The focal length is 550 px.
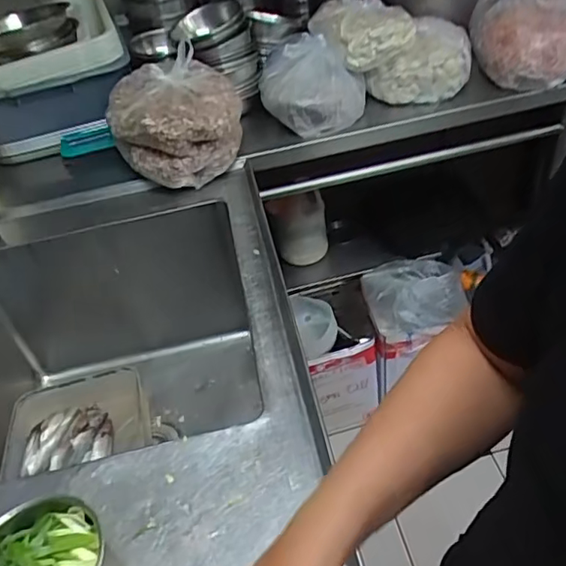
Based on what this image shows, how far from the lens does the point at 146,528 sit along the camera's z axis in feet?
1.878

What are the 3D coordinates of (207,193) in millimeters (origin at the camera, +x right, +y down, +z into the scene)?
(-142, -169, 1030)

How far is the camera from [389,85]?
113.8 centimetres

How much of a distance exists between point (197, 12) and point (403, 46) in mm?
438

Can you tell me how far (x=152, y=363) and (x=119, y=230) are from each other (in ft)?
1.033

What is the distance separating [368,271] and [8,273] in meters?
0.883

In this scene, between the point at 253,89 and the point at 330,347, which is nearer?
the point at 253,89

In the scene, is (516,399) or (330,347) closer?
(516,399)

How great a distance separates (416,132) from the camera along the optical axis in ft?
3.750

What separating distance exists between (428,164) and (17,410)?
99.9cm

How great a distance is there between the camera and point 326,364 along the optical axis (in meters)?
1.311

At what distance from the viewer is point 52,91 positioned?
3.744ft

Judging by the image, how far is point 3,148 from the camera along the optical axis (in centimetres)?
119.3

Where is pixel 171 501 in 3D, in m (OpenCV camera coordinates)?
(-0.120, 0.236, 0.591)

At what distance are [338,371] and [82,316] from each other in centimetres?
61.0

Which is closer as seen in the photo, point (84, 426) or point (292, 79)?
point (84, 426)

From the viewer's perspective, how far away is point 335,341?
4.293ft

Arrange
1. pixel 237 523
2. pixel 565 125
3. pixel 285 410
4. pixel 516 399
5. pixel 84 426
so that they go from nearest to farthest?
pixel 516 399, pixel 237 523, pixel 285 410, pixel 84 426, pixel 565 125

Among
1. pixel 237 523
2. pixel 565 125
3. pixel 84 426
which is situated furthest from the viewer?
pixel 565 125

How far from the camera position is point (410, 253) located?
1.534m

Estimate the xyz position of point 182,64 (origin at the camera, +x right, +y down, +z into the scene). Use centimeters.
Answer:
(-19.0, -41.0, 103.0)

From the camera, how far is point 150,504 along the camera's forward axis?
0.591 m

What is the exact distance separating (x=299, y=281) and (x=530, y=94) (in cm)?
71.9
